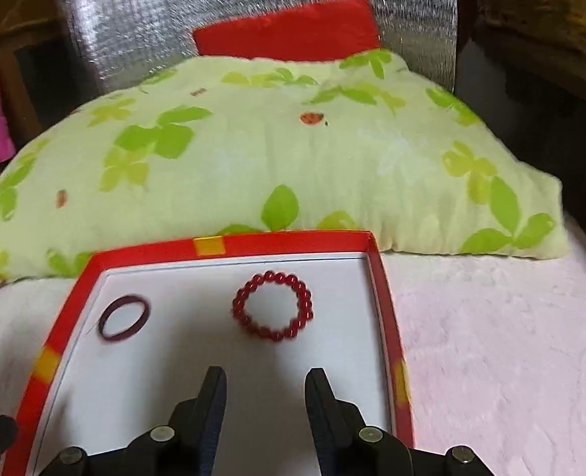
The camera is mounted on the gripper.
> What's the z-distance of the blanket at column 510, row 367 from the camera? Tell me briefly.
It's 7.3 inches away.
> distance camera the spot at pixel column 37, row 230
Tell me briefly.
Its depth is about 10.2 inches.
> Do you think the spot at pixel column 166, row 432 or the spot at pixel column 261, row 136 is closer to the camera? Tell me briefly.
I'd say the spot at pixel column 166, row 432.
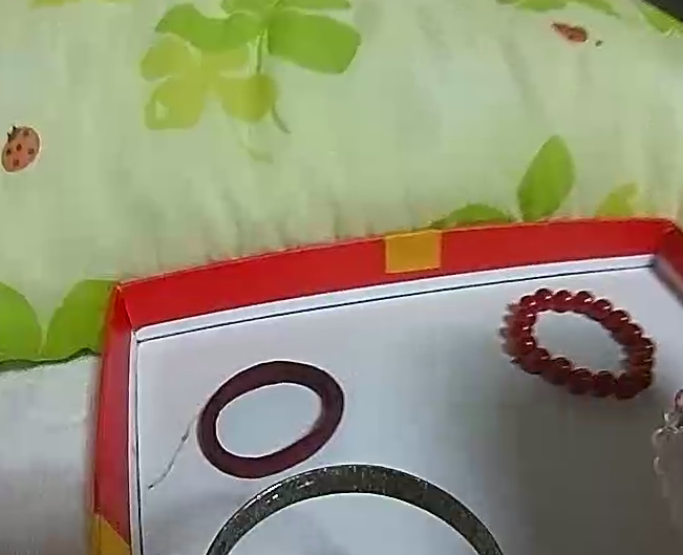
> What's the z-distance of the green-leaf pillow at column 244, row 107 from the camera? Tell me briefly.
It's 10.1 inches away.
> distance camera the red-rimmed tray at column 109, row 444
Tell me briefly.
Its depth is about 7.7 inches.
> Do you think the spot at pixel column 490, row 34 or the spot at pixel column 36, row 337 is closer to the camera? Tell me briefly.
I'd say the spot at pixel column 36, row 337.
